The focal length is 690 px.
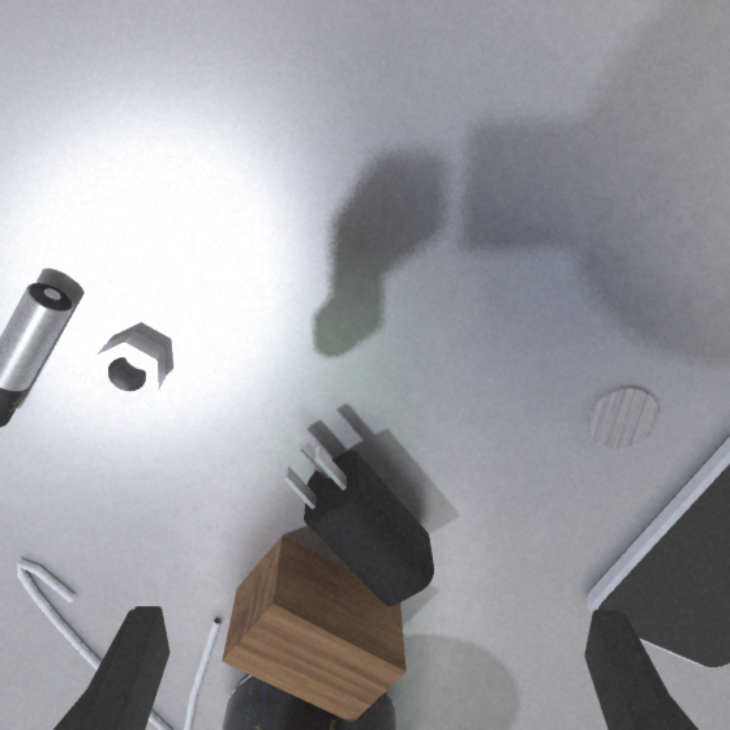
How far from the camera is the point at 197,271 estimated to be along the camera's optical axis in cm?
21.6

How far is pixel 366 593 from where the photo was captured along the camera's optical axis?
0.873ft

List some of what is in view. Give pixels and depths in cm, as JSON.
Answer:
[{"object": "block", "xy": [314, 631], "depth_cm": 23.6}, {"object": "battery", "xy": [29, 342], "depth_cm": 21.0}, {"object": "charger", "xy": [364, 524], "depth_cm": 22.2}]

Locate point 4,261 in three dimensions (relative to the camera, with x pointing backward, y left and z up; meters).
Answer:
(-0.213, 0.111, 0.032)

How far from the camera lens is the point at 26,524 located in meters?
0.258

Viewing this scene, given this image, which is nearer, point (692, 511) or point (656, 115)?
point (656, 115)

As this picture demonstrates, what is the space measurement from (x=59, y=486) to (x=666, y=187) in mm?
227

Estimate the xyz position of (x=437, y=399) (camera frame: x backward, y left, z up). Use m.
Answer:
(-0.237, -0.025, -0.012)

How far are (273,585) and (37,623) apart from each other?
4.39 inches

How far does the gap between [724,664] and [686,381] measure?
0.436 ft

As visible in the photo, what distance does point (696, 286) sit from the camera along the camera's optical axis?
221 mm

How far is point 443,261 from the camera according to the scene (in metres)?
0.216

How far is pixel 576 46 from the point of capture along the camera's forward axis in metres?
0.190

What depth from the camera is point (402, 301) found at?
0.726 feet

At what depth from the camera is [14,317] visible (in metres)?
0.209

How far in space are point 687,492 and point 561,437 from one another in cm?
5.2

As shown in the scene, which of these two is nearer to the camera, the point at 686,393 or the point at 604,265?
the point at 604,265

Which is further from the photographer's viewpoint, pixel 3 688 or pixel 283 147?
pixel 3 688
